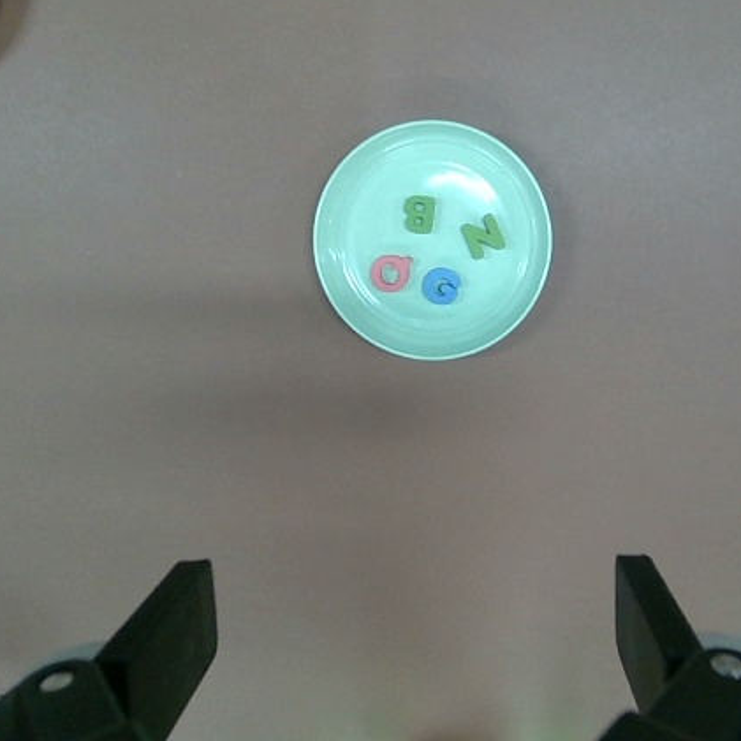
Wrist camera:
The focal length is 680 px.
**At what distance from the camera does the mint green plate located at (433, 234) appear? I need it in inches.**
The camera is 23.0 inches from the mint green plate located at (433, 234).

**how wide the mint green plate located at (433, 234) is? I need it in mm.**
About 198 millimeters.

